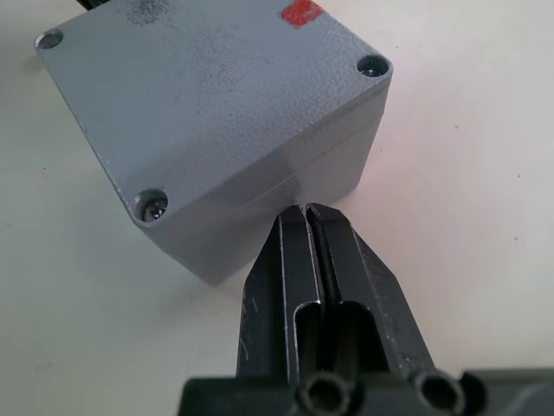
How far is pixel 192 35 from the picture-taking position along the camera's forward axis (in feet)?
0.289

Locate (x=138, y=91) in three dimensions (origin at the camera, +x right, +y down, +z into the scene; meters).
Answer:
(-0.034, -0.028, 0.081)

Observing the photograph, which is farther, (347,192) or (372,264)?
(347,192)

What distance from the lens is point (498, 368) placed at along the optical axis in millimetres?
96

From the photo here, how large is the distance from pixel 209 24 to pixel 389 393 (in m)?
0.093

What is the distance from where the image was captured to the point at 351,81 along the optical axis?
0.075m

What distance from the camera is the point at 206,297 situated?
0.372 ft

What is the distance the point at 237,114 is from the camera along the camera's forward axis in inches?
2.93

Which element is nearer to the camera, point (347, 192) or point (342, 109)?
point (342, 109)

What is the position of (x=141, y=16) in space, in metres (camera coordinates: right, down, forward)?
(-0.038, -0.054, 0.094)

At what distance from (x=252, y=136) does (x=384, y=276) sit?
0.040 metres

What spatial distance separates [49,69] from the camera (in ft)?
0.286

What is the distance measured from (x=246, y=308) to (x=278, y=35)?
0.215ft

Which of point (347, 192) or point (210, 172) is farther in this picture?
point (347, 192)

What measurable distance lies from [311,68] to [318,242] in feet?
0.134

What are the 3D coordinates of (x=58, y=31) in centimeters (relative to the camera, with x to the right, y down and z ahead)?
(-6.2, -5.0, 9.4)

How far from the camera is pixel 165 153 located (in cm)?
7.2

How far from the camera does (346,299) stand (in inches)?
2.41

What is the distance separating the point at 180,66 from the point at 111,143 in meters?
0.026

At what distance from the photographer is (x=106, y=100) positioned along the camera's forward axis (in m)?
0.081
